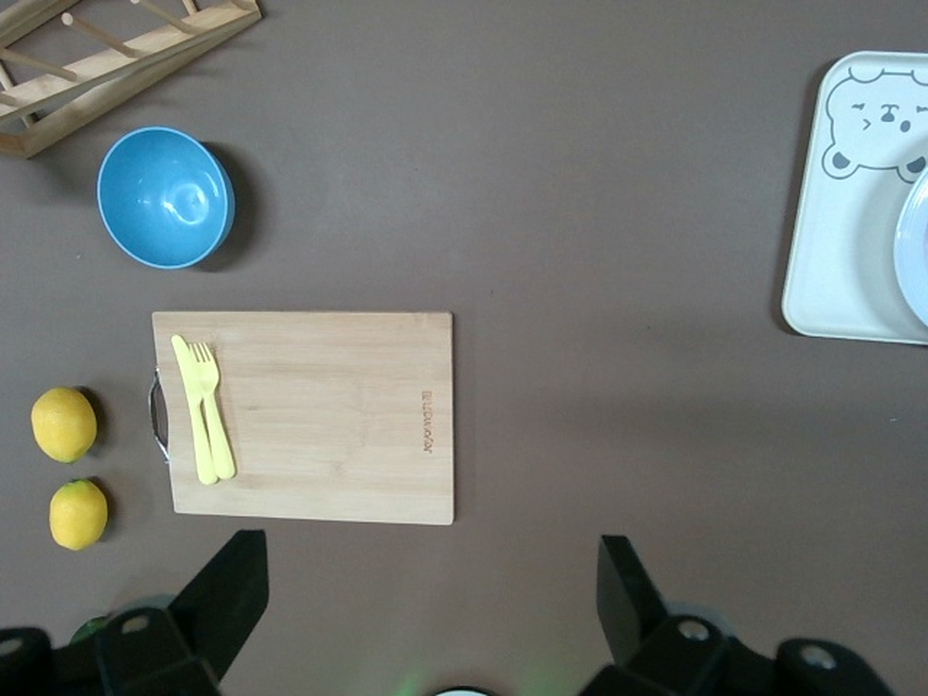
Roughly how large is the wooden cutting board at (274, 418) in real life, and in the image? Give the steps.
Actual size ≈ 32.5 cm
Edges: (167, 418), (451, 418)
Apparent size = 451 - 167 = 284 px
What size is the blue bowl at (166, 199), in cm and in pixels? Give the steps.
Actual size ≈ 13.1 cm
Edges: (117, 243), (209, 152)
Apparent size = √((209 - 117)² + (243 - 152)²) = 129 px
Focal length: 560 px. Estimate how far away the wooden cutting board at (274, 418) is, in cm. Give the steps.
Distance = focal length · actual size / apparent size = 560 · 32.5 / 284 = 64.1 cm
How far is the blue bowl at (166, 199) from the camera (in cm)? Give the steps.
Distance = focal length · actual size / apparent size = 560 · 13.1 / 129 = 56.9 cm
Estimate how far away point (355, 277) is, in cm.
59.6
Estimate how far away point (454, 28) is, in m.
0.54
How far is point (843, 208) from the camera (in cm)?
54.6
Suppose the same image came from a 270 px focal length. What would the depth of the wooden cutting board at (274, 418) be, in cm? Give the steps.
Distance = focal length · actual size / apparent size = 270 · 32.5 / 284 = 30.9 cm
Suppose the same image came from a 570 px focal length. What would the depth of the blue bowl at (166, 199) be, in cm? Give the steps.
Distance = focal length · actual size / apparent size = 570 · 13.1 / 129 = 57.9 cm
